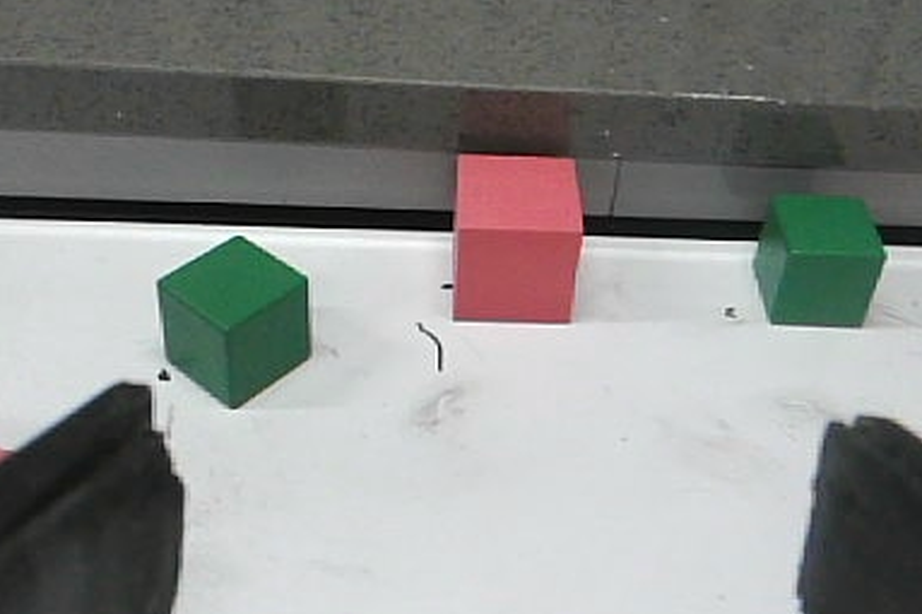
Of the right or left border of the picture, which does the green cube near (232, 307) sit away from? -> Right.
Explaining to a person looking back at the camera: is the green cube near (232, 307) on their left or right relative to the larger-looking pink cube near (521, 203)? -> Right.
